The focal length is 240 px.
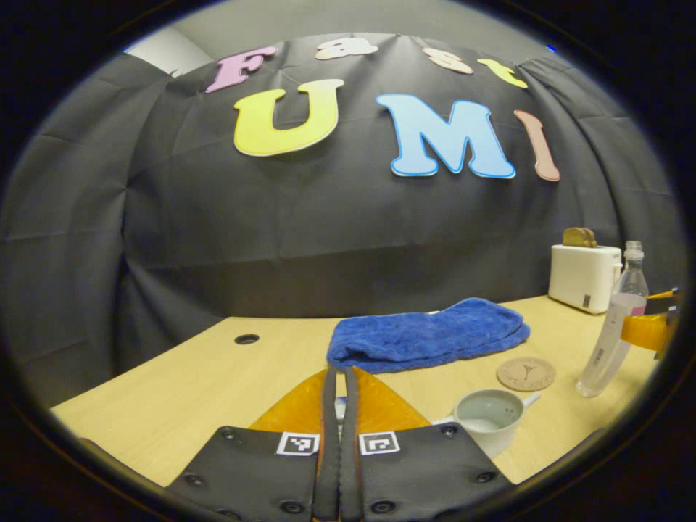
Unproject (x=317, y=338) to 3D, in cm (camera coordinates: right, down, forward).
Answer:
(-6.4, 18.5, 46.2)

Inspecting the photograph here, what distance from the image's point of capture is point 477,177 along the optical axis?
0.520m

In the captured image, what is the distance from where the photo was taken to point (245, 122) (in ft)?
1.751

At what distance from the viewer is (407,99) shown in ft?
1.729

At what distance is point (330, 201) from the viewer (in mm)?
559

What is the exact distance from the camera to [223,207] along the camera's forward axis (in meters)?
0.555

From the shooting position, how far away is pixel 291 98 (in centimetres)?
54.7

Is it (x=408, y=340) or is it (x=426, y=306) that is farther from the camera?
(x=426, y=306)

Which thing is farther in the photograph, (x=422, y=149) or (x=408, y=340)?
(x=422, y=149)

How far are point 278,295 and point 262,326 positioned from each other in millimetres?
105

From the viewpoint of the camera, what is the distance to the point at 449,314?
1.418 ft

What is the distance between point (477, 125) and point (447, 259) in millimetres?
482

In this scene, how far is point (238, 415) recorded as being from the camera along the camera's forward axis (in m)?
0.200

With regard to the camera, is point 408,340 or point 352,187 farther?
point 352,187

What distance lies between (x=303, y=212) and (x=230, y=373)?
442mm

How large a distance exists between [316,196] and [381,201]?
16.3 centimetres

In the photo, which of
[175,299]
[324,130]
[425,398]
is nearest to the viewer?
[425,398]

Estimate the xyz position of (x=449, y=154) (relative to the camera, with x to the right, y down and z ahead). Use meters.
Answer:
(0.274, -0.324, 0.523)

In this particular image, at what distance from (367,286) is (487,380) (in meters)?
0.384

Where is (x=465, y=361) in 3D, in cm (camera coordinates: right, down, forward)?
(18.5, 17.4, 29.5)

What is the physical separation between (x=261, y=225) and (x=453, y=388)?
22.54 inches

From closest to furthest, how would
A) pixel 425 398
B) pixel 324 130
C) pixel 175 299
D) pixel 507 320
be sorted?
pixel 425 398
pixel 507 320
pixel 324 130
pixel 175 299

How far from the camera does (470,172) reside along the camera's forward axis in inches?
20.52
